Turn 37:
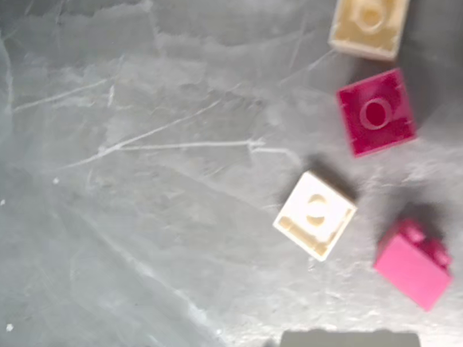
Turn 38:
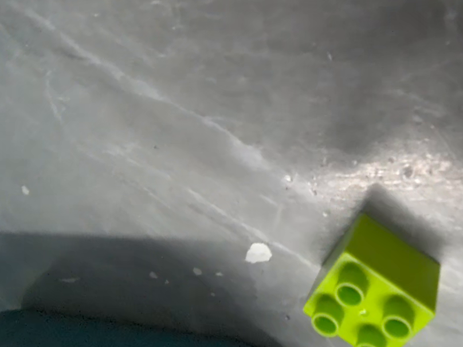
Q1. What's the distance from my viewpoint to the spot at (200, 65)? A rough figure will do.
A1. Estimated at 5 in.

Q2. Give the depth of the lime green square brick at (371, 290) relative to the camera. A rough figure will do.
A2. Depth: 4 in.

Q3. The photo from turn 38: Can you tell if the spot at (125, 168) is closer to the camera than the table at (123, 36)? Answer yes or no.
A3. No.

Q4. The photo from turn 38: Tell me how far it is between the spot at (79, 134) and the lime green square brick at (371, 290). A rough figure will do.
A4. Just about 5 in.

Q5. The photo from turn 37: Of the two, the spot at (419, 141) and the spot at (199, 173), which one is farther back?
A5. The spot at (199, 173), I'd say.

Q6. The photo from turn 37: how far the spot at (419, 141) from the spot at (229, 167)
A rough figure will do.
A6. Around 4 in.

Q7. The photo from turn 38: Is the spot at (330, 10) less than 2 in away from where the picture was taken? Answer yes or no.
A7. No.

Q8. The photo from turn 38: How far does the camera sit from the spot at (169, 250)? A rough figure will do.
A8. Looks like 7 in.

